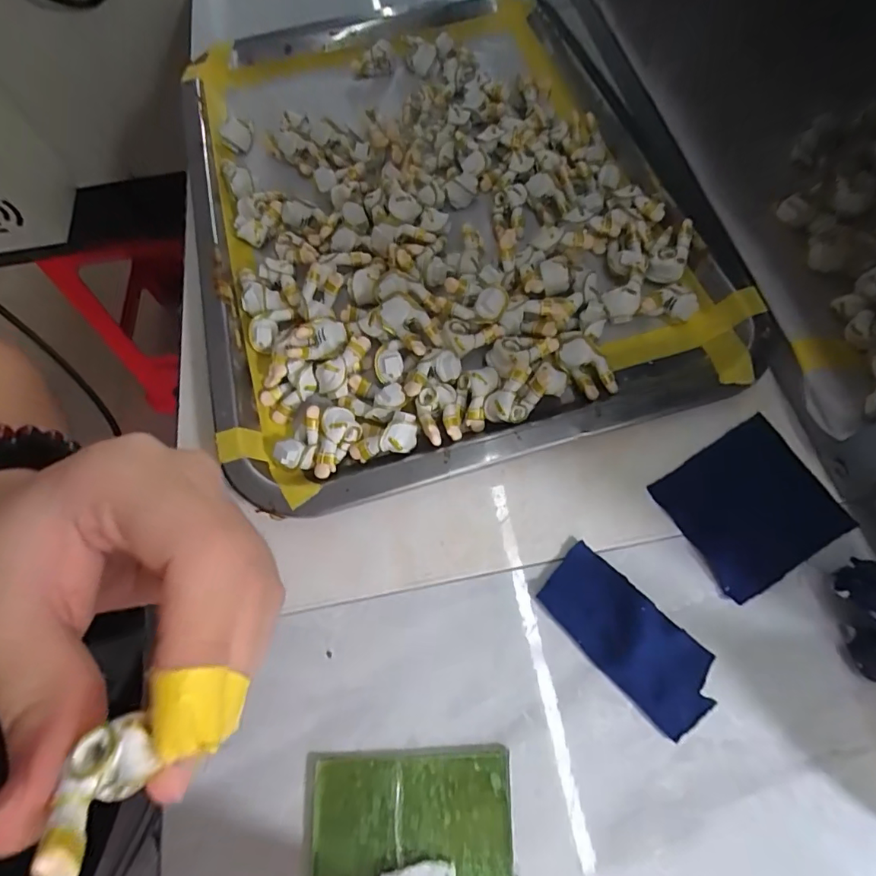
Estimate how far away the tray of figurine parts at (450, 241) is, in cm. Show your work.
Opposite edges: (217, 458), (762, 298)
Real span ≈ 33.4 cm
Span in the image = √((762 − 217)² + (458 − 298)²) = 568 px
Focal length ≈ 500 px
Depth = focal length × real span / span in the image = 500 × 33.4 / 568 = 29.4 cm
